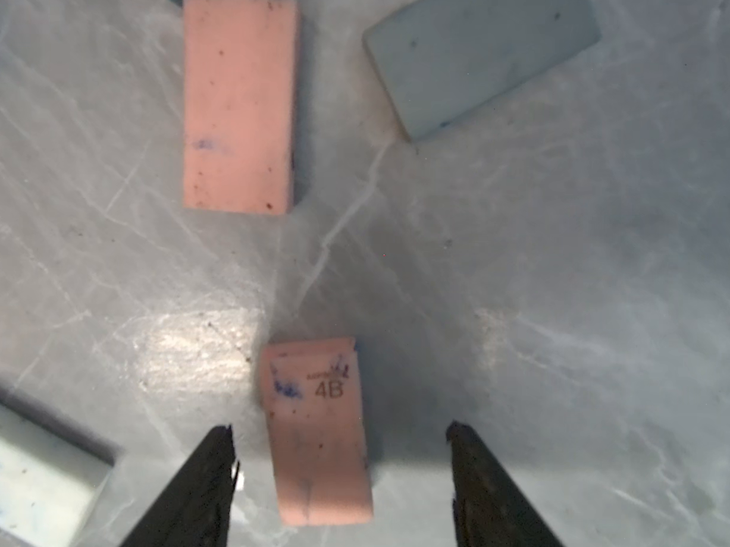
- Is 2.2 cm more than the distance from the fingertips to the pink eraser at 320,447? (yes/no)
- yes
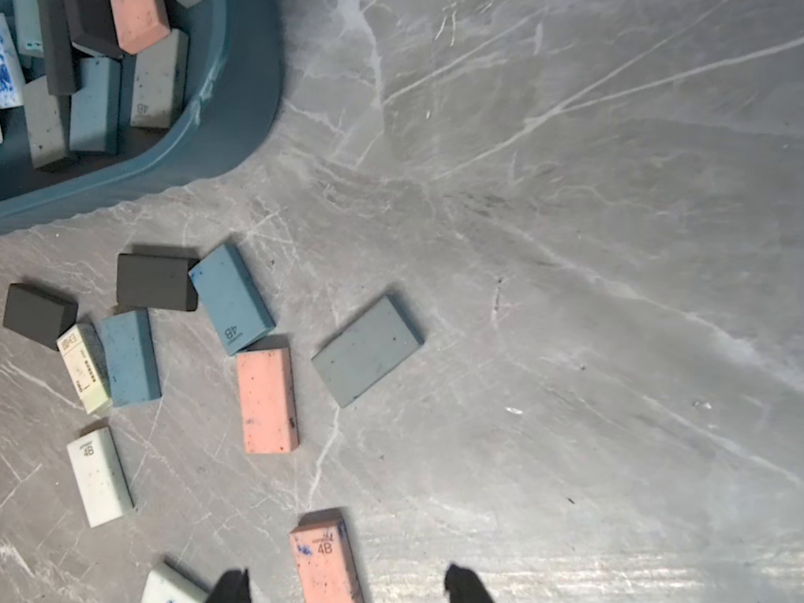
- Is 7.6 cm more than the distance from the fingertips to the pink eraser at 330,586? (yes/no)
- no
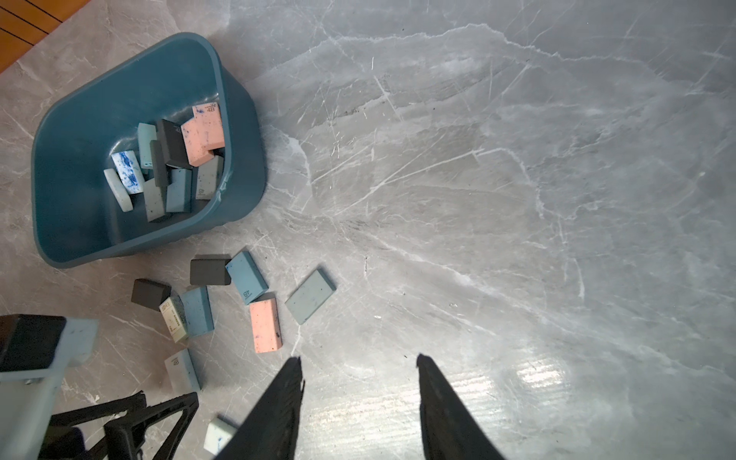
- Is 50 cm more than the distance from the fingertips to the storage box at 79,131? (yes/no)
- yes
